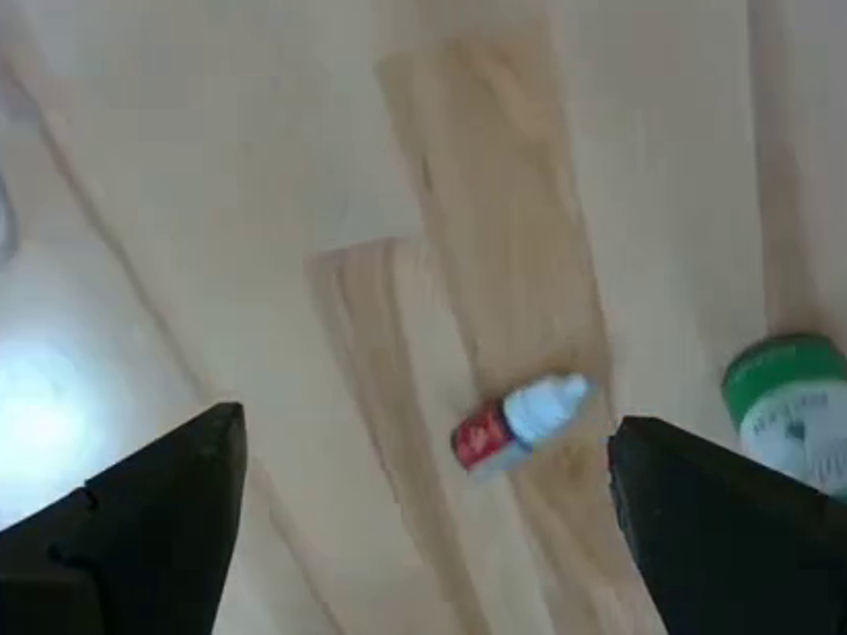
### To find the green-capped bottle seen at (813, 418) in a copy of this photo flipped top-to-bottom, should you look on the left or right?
right

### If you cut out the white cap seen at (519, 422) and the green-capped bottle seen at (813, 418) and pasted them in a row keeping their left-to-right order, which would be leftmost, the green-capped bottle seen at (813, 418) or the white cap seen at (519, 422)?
the white cap

